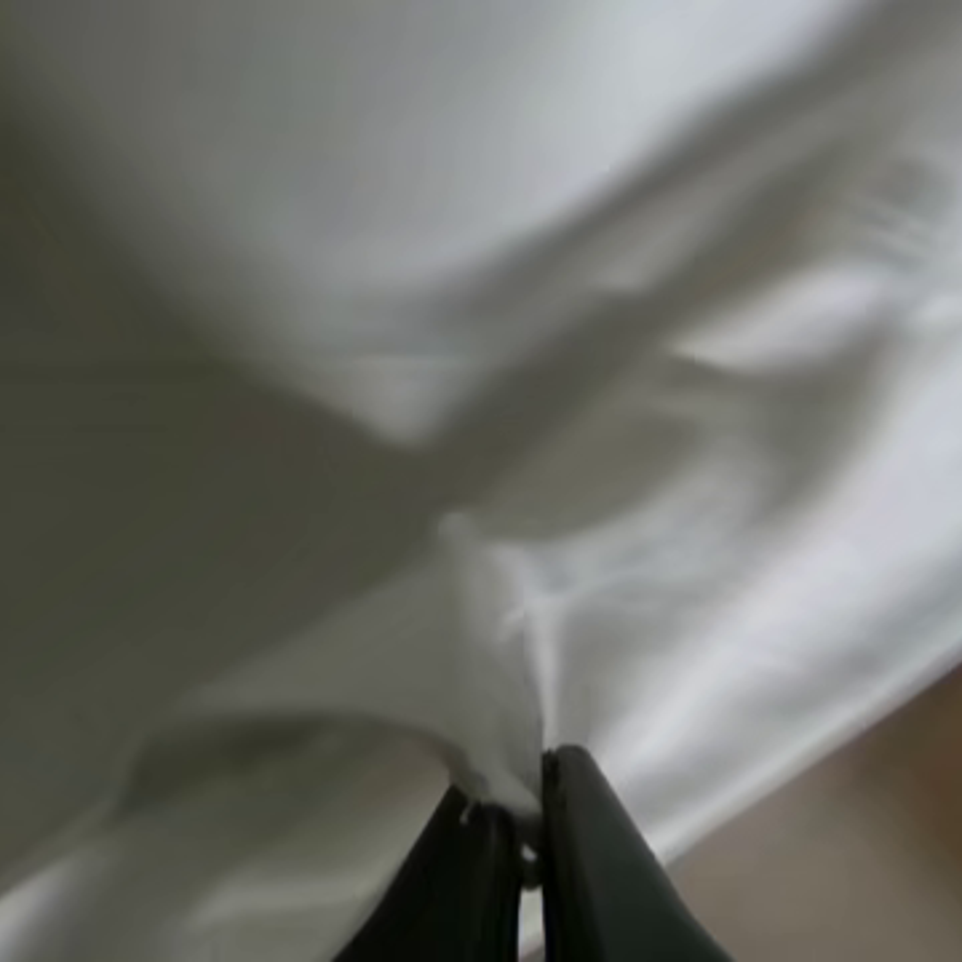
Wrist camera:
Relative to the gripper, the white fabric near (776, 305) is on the right.
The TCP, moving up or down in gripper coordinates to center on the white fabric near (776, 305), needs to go 0.040 meters up.
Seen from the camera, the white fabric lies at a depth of 0.125 meters.
